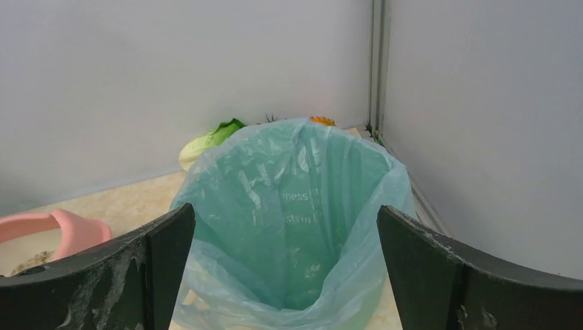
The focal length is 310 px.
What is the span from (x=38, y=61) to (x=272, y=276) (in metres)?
0.582

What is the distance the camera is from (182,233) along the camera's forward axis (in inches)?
5.18

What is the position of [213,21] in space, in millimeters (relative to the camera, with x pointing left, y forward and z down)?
(149, 593, -274)

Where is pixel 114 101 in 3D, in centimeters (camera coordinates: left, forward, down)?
(37.3, 64.9, -13.4)

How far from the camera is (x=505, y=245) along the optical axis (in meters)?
0.461

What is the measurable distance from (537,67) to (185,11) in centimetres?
55.2

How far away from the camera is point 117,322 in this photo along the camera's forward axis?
0.270 ft

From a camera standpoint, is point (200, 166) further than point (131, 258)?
Yes

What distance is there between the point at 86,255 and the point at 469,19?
501 millimetres

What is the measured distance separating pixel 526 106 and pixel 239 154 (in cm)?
35.1

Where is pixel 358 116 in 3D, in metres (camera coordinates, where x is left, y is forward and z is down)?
(-0.173, 0.806, -0.127)

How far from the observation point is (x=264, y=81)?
693mm

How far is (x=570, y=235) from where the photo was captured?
1.147 feet

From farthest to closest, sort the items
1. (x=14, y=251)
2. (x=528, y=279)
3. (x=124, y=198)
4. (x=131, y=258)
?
(x=124, y=198) > (x=14, y=251) > (x=131, y=258) > (x=528, y=279)

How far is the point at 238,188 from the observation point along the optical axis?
39.3 centimetres

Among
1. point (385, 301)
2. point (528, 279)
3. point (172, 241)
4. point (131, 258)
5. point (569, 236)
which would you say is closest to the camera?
point (528, 279)

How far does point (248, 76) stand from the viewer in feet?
2.215

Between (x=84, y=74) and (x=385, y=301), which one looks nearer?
(x=385, y=301)

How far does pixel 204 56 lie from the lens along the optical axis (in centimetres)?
63.0

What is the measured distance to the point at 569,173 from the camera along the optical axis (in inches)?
13.08

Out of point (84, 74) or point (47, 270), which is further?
point (84, 74)

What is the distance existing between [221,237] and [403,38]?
0.501m

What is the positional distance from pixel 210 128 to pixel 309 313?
581mm
